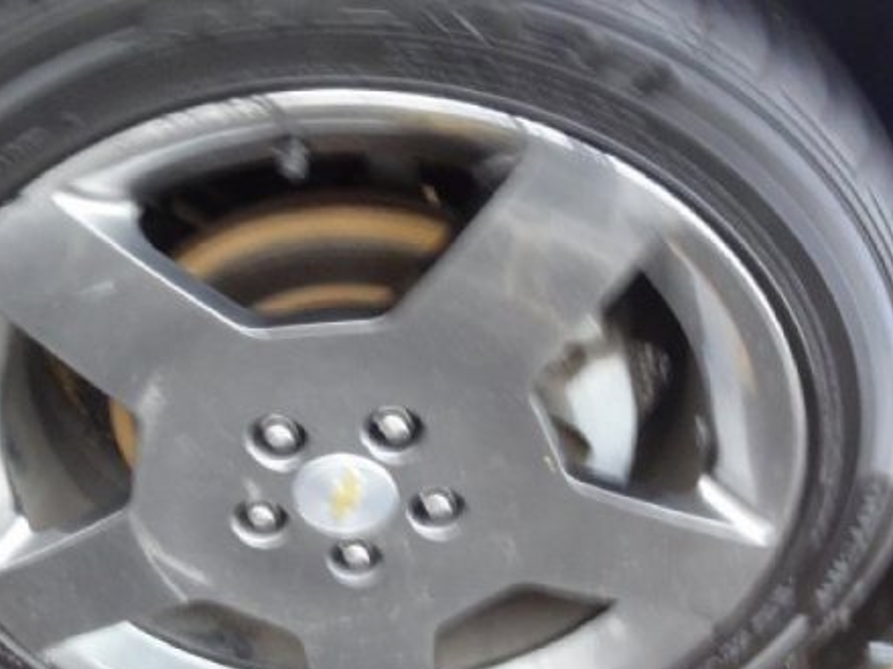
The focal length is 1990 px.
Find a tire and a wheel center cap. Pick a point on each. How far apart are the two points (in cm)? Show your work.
Tire: at (415, 33), depth ≈ 102.8 cm
Wheel center cap: at (346, 493), depth ≈ 117.1 cm
Difference in the image plane ≈ 24.4 cm
Depth difference = 117.1 - 102.8 = 14.3 cm
Total distance = sqrt(difference in the image plane^2 + depth difference^2) = sqrt(24.4^2 + 14.3^2) = 28.3 cm
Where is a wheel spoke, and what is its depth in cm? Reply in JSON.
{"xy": [92, 288], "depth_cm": 110.3}
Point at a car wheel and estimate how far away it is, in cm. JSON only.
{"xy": [360, 327], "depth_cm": 110.7}
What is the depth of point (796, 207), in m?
1.05
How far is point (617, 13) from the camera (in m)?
1.02
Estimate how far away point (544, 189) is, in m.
1.05
